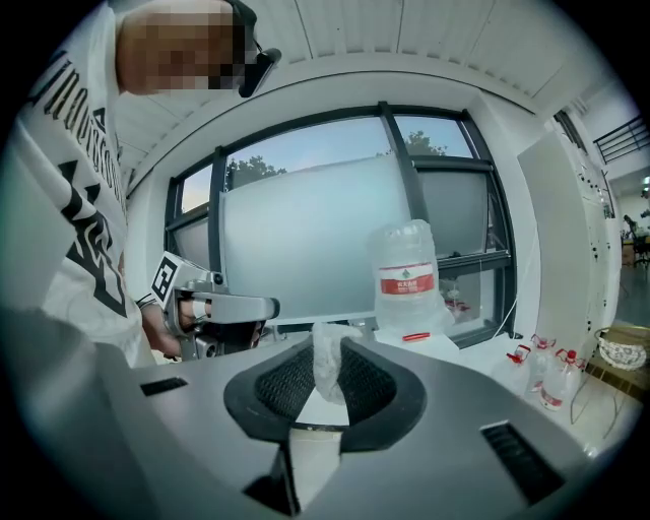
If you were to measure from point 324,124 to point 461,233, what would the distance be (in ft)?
5.09

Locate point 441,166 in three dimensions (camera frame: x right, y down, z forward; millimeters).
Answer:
(910, -763, 930)

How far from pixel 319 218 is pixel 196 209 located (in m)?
1.34

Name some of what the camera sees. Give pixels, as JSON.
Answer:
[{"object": "large water bottle", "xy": [408, 273]}]

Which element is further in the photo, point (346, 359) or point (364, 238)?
point (364, 238)

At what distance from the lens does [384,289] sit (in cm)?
56.6

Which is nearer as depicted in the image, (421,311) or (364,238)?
(421,311)

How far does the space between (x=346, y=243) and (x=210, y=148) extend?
1.82 m

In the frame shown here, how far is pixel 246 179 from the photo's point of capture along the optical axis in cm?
129.8

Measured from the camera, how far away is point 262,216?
1237mm

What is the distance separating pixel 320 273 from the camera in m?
1.16

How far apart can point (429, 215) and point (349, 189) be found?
644 millimetres

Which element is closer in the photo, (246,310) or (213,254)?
(246,310)

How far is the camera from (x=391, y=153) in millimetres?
1055

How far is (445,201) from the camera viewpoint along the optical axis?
1.00 metres

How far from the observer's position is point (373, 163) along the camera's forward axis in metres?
1.09

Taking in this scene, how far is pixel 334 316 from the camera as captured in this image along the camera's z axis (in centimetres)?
114.5

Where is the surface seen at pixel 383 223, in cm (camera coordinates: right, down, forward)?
(42.5, -28.6, 108.4)
